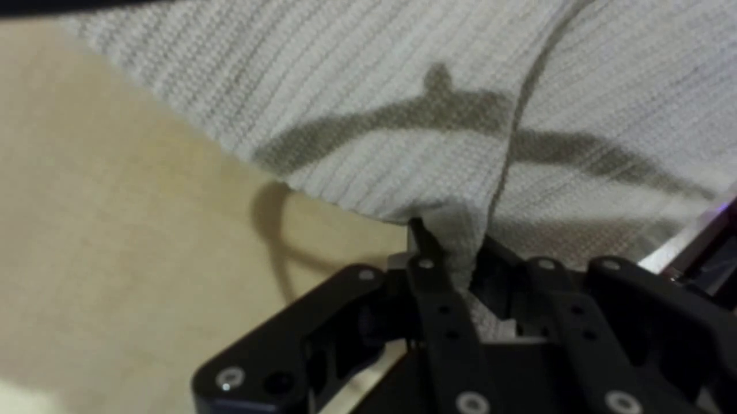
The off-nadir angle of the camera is 23°.
